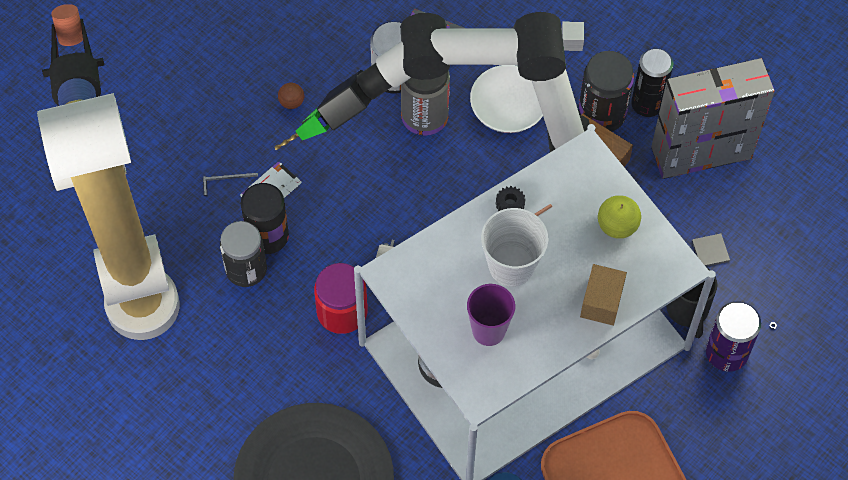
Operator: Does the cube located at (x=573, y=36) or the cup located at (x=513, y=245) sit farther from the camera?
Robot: the cube
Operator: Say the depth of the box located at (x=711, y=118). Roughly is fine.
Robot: 2.9 m
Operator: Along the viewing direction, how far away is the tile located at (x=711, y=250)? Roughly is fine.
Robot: 3.0 m
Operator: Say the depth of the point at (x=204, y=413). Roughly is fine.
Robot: 2.9 m
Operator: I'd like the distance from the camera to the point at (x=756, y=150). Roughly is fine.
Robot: 3.1 m
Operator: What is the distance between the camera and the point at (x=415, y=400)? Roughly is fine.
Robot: 2.9 m
